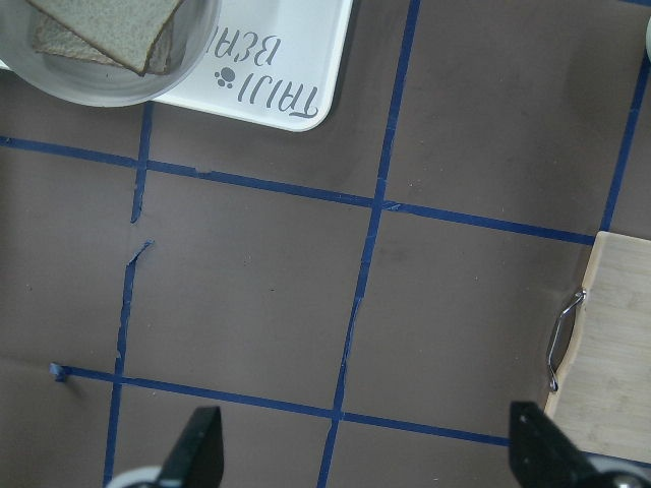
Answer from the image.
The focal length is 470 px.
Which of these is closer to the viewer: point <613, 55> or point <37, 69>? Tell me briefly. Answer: Going with point <37, 69>.
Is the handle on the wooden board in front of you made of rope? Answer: No, the handle on the wooden board is metal.
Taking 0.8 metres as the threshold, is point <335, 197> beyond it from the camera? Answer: no
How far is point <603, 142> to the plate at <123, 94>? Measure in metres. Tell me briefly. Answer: That's roughly 0.460 metres.
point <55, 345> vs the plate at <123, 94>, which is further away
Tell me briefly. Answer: That would be point <55, 345>.
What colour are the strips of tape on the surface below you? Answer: Dark blue
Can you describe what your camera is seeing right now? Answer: I see a brownish-grey surface marked with a grid of tape, with bread slices in a round dish over a white tray at the top left, a light wooden board with a handle at the right, and dark gripper tips at the bottom.
